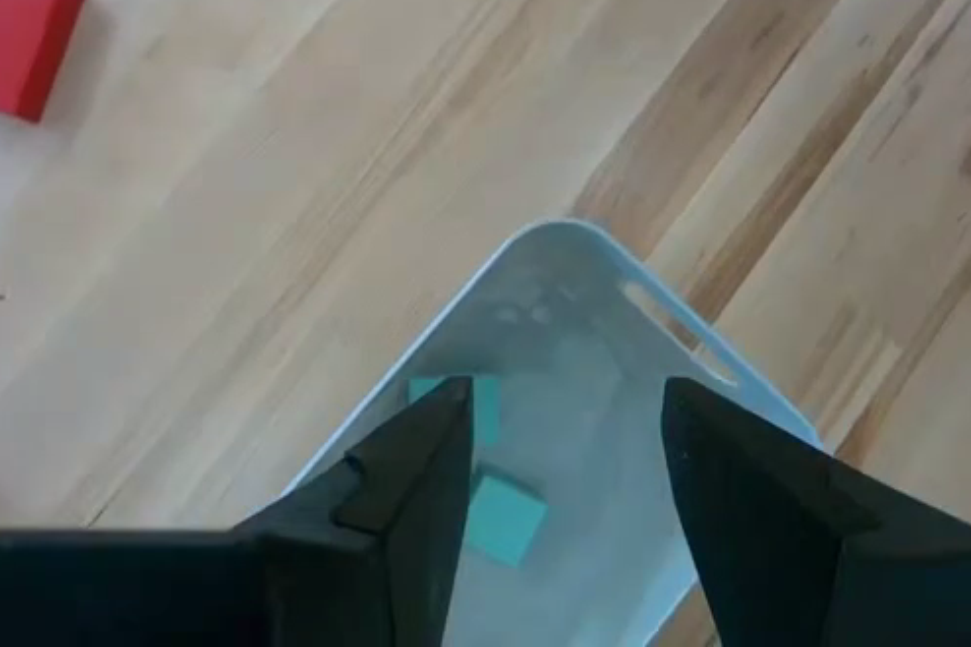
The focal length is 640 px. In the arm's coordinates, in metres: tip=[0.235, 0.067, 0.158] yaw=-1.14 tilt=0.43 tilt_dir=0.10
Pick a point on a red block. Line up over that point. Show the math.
Red block: at (8, 46)
Spot straight below the gripper: (487, 362)
Error right in the picture ≈ -0.188 m
Error up in the picture ≈ 0.123 m
Picture right, in the arm's axes = (cos(yaw), sin(yaw)) = (cos(-1.14), sin(-1.14)) = (0.418, -0.909)
Picture up, in the arm's axes = (-sin(yaw), cos(yaw)) = (0.909, 0.418)
Move = error right × picture right + error up × picture up = -0.188 × (0.418, -0.909) + 0.123 × (0.909, 0.418) = (0.033, 0.222) m
New position = tip + move = (0.235, 0.067) + (0.033, 0.222) = (0.268, 0.289) m
Distance to move = √(0.033² + 0.222²) = 0.224 m
Lined up before moving (within 0.02 m)? 0.224 ≥ 0.02, so no
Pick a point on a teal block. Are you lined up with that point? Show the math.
Teal block: at (506, 510)
Spot straight below the gripper: (487, 362)
Error right in the picture ≈ 0.007 m
Error up in the picture ≈ -0.062 m
Picture right, in the arm's axes = (cos(yaw), sin(yaw)) = (cos(-1.14), sin(-1.14)) = (0.418, -0.909)
Picture up, in the arm's axes = (-sin(yaw), cos(yaw)) = (0.909, 0.418)
Move = error right × picture right + error up × picture up = 0.007 × (0.418, -0.909) + (-0.062) × (0.909, 0.418) = (-0.053, -0.032) m
New position = tip + move = (0.235, 0.067) + (-0.053, -0.032) = (0.182, 0.035) m
Distance to move = √((-0.053)² + (-0.032)²) = 0.062 m
Lined up (within 0.02 m)? 0.062 ≥ 0.02, so no
